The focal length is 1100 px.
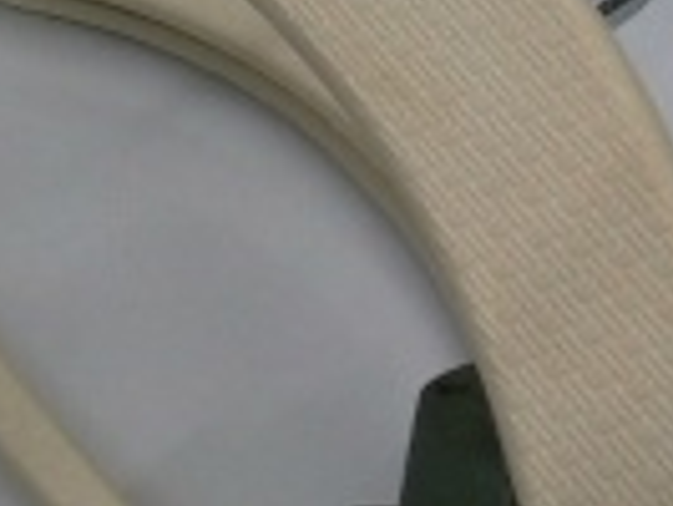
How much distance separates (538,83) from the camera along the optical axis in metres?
0.070

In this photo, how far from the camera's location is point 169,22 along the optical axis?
0.480 ft

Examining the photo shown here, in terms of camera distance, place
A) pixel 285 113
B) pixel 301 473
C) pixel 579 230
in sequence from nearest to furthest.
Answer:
pixel 579 230, pixel 301 473, pixel 285 113

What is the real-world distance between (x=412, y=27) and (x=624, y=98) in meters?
0.014

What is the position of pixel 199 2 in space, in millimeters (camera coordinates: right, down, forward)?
(-16, -31, 145)

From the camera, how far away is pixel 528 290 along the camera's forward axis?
70 millimetres

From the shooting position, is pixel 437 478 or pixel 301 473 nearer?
pixel 437 478

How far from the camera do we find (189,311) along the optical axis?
0.131 m

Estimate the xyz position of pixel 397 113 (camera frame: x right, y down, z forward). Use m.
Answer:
(0.004, -0.009, 0.073)

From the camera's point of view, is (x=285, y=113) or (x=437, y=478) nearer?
(x=437, y=478)

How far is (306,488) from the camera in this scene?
120 mm

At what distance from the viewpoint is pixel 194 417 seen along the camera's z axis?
12.5 centimetres

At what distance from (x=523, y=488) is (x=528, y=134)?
2.3 centimetres

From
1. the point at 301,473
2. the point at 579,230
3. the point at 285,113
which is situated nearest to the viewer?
the point at 579,230

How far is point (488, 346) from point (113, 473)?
6.4cm

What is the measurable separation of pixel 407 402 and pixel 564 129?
0.060m

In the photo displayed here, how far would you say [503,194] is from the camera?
0.071 m

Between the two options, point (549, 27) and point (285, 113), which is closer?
point (549, 27)

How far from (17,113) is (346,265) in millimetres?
46

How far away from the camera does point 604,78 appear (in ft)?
0.228

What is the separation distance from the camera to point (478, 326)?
2.78 inches

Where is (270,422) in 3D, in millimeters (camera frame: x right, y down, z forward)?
(-7, 19, 124)

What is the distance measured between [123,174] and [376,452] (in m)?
0.048
